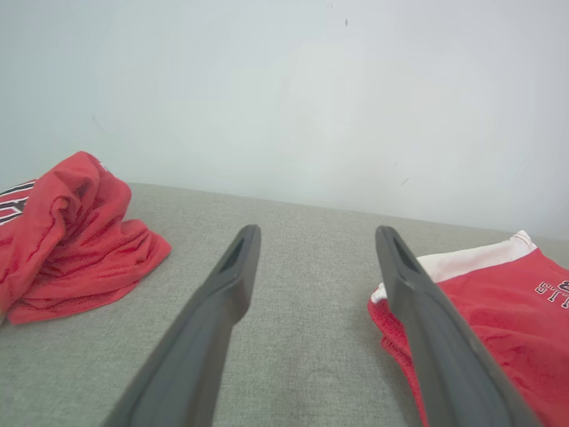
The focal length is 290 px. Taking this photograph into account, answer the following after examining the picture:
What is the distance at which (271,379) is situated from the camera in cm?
17.7

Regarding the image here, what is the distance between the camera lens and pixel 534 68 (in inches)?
18.55

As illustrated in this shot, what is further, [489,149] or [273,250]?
[489,149]

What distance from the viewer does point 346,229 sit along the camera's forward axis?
14.00 inches

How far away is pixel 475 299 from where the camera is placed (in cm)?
26.1

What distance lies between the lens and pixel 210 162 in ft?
1.871

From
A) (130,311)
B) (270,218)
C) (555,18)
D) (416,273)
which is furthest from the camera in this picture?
(555,18)

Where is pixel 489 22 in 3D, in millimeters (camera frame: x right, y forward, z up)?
(338, 446, 317)

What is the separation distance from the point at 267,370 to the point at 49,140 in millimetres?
617

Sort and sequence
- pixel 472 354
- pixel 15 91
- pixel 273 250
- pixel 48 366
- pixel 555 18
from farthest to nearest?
1. pixel 15 91
2. pixel 555 18
3. pixel 273 250
4. pixel 48 366
5. pixel 472 354

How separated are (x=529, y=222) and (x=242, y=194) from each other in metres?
0.645

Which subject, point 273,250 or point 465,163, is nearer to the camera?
point 273,250

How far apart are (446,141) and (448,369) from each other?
1.894 feet

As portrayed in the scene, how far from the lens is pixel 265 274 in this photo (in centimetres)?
26.0

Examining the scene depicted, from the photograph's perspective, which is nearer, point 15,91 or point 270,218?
point 270,218

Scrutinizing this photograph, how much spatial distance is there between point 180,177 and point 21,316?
0.415m

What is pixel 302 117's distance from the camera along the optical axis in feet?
1.726

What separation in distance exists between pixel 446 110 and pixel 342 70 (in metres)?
0.206

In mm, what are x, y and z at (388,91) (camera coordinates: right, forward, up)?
(184, 500, 215)

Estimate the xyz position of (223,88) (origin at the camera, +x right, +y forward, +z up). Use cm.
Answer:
(-10.2, 51.1, 21.5)

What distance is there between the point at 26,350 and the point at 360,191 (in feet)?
1.737

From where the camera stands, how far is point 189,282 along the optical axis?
0.244m

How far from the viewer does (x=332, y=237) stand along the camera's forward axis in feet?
1.084
